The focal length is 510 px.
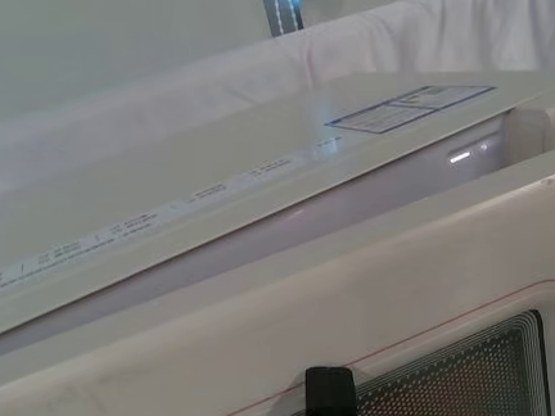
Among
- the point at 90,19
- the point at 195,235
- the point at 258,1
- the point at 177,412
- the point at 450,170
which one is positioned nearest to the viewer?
the point at 177,412

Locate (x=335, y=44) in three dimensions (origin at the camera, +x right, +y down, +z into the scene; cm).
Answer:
(6.8, -19.1, 58.8)

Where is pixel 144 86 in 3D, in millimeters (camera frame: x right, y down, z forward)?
(-135, -124, 521)

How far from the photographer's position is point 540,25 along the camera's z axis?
2.334ft

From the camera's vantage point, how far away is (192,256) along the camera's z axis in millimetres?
207

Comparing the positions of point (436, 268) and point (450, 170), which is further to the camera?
point (450, 170)

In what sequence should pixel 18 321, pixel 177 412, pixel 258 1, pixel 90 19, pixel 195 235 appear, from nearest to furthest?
pixel 177 412 < pixel 18 321 < pixel 195 235 < pixel 90 19 < pixel 258 1

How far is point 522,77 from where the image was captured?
0.320 m

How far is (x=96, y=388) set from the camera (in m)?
0.164

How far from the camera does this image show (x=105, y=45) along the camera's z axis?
0.722 meters

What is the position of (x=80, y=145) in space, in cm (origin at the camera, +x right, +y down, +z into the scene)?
(-19.1, -6.1, 50.0)

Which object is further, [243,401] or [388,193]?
[388,193]

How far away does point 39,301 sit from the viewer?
7.80 inches

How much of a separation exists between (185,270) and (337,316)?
6.5 centimetres

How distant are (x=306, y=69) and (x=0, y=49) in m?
0.412

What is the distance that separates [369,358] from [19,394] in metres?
0.113

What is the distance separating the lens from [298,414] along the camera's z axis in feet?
0.579

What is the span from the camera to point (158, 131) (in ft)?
1.729

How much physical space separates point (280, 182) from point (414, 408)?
0.387ft

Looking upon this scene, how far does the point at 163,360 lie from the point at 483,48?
0.660 m

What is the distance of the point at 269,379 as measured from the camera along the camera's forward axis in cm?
17.3

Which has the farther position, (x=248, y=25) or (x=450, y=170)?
(x=248, y=25)

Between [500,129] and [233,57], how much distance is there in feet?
1.174
